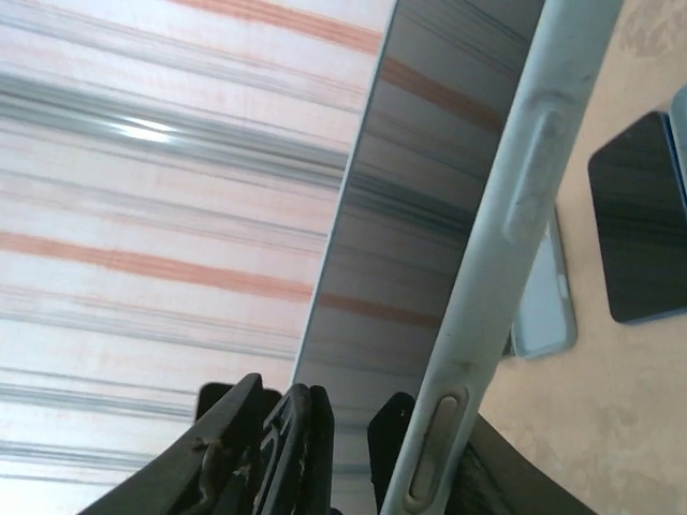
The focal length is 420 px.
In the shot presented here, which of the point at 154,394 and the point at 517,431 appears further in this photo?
the point at 154,394

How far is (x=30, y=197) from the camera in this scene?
707mm

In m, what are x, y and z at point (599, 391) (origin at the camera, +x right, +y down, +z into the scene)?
(0.195, 0.103, 0.316)

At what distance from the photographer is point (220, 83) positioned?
0.677 m

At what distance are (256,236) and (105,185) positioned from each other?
0.909 feet

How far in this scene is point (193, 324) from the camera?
2.291ft

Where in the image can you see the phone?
[429, 204]

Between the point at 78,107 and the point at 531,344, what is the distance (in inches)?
31.89

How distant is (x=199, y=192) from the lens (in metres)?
0.772

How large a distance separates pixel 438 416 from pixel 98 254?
2.475ft

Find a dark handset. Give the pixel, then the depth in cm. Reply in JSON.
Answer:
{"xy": [642, 214], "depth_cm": 29.9}

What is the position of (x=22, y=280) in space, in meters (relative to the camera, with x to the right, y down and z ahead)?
(-0.506, 0.041, 0.665)

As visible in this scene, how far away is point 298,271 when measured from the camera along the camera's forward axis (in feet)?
2.513

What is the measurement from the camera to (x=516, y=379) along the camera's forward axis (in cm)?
41.6

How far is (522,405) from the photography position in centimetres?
40.0

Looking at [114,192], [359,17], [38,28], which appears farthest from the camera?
[114,192]

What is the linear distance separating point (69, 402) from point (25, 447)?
0.245 feet

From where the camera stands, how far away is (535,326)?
0.397 meters

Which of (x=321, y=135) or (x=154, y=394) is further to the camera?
(x=321, y=135)

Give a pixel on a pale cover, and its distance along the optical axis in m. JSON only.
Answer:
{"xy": [542, 305], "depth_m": 0.392}
